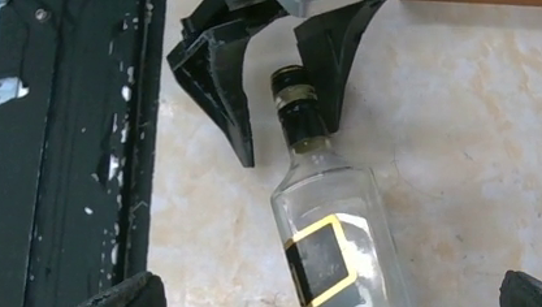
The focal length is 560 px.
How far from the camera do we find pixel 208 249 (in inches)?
15.86

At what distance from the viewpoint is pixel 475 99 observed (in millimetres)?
406

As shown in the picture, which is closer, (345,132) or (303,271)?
(303,271)

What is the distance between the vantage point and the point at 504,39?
0.419m

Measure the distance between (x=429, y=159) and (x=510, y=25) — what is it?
0.416 ft

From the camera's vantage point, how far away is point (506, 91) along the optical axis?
1.326ft

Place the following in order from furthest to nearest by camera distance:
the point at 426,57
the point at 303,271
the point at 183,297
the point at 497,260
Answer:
the point at 426,57
the point at 183,297
the point at 497,260
the point at 303,271

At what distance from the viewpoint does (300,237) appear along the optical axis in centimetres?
32.7

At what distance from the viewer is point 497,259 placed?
362 millimetres

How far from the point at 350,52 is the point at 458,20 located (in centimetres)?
12.5

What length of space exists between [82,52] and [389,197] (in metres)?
0.267

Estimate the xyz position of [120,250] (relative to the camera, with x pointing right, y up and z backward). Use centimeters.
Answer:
(-10.6, -7.0, -41.4)

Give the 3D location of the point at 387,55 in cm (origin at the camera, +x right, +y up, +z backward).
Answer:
(9.0, 7.5, -43.1)

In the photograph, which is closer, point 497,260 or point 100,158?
point 497,260

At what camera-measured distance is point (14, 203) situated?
1.426 ft

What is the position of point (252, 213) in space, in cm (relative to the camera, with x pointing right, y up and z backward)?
(-1.2, -4.4, -40.6)

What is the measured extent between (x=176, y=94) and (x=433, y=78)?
19.6 centimetres

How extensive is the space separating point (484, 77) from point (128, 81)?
273 mm

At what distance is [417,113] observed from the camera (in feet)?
1.345

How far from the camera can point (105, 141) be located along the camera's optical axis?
17.55 inches

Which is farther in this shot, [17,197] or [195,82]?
[17,197]

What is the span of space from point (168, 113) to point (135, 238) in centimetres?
9.8

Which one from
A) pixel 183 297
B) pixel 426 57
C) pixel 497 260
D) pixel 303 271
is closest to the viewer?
pixel 303 271
